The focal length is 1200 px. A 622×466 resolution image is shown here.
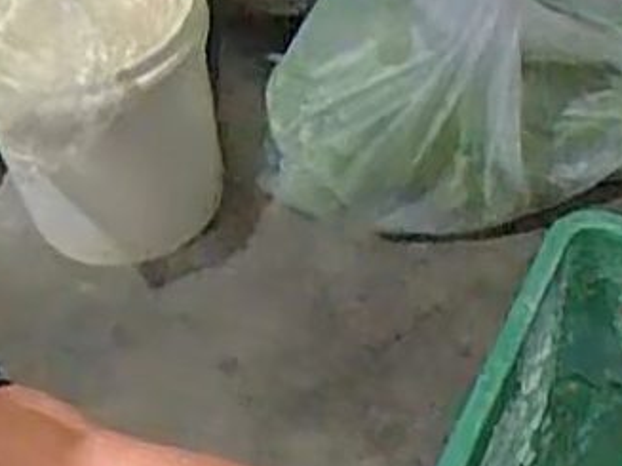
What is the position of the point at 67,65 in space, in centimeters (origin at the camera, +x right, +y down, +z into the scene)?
(-26.0, -18.2, 134.8)

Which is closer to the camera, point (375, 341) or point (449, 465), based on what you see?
point (449, 465)

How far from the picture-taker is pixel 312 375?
159.5 cm

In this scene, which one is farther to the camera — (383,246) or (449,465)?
(383,246)

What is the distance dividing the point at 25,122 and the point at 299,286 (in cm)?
45.8

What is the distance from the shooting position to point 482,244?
5.233ft

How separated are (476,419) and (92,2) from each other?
3.252 feet

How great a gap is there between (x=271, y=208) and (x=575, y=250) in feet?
3.24

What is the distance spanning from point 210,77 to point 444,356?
1.683 ft

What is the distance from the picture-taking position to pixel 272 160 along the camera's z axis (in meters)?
1.62

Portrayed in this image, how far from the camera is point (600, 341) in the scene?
80.3cm

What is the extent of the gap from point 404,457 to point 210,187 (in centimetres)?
57.2

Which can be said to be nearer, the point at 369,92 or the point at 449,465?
the point at 449,465

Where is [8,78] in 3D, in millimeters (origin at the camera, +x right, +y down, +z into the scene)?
(-315, -163, 1320)

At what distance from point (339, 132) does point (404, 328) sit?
26.8 cm

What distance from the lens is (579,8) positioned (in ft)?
5.17

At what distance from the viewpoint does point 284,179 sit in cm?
164.7

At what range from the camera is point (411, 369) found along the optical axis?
1.55m

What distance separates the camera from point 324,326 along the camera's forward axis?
161.4 cm

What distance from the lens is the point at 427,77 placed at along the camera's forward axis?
148.2 cm

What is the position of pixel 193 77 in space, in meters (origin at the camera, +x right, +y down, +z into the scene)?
(-0.160, -0.215, 1.690)
